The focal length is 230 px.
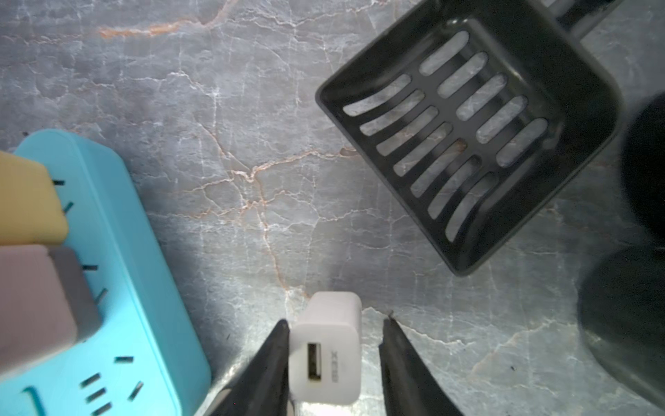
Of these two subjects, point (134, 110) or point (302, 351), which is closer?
point (302, 351)

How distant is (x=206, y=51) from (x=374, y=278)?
0.162 m

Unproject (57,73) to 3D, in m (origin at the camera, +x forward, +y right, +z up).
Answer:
(0.147, -0.175, 0.076)

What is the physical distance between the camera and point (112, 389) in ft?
0.328

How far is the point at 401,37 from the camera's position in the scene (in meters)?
0.115

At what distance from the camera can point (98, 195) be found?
0.108 meters

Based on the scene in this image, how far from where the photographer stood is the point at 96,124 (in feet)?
0.472

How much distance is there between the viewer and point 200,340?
0.133m

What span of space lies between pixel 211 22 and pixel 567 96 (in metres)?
0.203

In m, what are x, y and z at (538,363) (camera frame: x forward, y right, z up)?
(0.125, 0.110, -0.080)

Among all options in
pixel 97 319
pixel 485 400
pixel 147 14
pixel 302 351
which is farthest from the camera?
pixel 147 14

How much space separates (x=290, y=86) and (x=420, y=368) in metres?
0.140

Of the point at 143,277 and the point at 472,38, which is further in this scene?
the point at 472,38

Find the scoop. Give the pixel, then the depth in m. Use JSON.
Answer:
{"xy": [583, 118], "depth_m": 0.114}

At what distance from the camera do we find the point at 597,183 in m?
0.127

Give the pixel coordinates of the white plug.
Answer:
[325,360]

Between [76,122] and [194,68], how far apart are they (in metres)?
0.080

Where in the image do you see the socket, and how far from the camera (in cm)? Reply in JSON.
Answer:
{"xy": [118, 288], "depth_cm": 10.4}

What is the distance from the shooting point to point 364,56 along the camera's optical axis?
105 mm

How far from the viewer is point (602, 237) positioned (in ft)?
0.412
